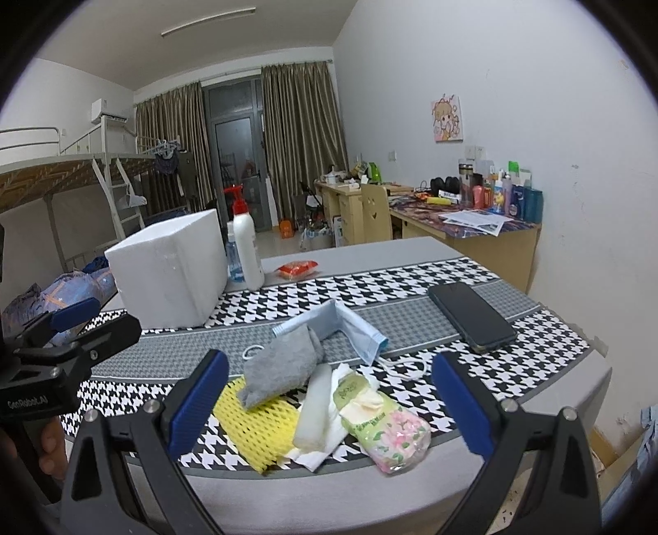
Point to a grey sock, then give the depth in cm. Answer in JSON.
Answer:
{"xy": [284, 370], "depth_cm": 23.3}

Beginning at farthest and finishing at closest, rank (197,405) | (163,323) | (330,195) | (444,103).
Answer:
(330,195) → (444,103) → (163,323) → (197,405)

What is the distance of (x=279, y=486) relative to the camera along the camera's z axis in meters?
0.151

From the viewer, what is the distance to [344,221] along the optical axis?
2.200m

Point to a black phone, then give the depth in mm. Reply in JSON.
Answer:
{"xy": [471, 317], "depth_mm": 307}

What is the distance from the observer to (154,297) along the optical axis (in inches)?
13.49

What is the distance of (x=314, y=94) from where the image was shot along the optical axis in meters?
3.099

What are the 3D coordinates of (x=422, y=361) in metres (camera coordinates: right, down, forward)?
(0.107, 0.093, 0.266)

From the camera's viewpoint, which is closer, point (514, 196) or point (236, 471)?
point (236, 471)

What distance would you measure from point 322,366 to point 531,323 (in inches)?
12.40

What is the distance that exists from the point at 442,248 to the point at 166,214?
378.6 cm

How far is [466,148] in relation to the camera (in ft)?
3.802

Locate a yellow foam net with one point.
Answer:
(257,426)

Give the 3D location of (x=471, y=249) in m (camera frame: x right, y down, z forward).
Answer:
(0.459, -0.101, 0.722)

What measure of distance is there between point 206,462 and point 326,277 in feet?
1.282

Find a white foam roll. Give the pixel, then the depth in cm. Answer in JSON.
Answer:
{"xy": [314, 407], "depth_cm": 20.8}

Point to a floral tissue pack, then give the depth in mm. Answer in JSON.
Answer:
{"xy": [386, 428], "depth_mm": 172}

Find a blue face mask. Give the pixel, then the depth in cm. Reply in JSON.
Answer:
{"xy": [350, 329], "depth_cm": 30.3}

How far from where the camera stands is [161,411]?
0.201 ft

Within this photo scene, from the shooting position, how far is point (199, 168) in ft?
10.517

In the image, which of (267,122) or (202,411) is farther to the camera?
(267,122)

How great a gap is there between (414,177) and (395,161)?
38.1 centimetres

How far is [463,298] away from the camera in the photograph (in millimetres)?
350
